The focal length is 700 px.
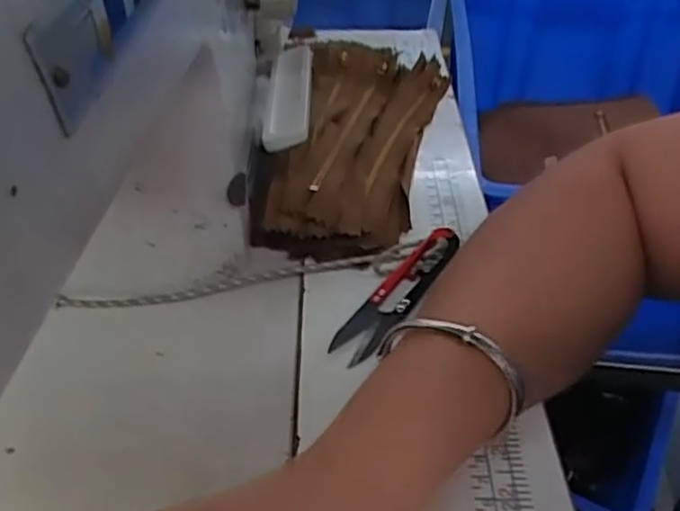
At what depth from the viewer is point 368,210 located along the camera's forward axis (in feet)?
1.31

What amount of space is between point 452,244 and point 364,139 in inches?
3.87

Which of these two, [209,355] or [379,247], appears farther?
[379,247]

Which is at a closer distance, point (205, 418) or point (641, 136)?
point (205, 418)

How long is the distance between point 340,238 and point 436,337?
0.13 m

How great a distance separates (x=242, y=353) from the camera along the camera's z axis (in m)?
0.34

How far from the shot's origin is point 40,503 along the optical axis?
0.910 feet

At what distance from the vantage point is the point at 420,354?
10.47 inches

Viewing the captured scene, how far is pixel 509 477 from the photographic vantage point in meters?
0.29

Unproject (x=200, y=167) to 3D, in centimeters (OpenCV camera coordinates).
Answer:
(-6.6, -4.1, 33.1)

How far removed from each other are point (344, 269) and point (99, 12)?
0.754 feet

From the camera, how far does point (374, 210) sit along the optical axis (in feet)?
1.32

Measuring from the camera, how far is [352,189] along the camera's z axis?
1.318ft

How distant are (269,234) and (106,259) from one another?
86mm

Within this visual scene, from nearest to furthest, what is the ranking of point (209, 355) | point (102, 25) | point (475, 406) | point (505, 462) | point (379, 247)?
point (102, 25)
point (475, 406)
point (505, 462)
point (209, 355)
point (379, 247)

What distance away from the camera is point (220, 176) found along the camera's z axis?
0.34 metres

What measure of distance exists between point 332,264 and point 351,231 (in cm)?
2.1

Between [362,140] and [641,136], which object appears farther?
[362,140]

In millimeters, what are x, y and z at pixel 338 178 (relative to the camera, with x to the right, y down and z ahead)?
(-1, -44, 402)

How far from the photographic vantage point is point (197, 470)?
29.1 cm

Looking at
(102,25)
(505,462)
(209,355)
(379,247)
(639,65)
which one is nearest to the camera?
(102,25)

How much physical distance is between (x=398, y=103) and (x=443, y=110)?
0.181 feet

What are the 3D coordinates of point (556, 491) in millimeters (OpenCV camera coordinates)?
(88, 96, 287)
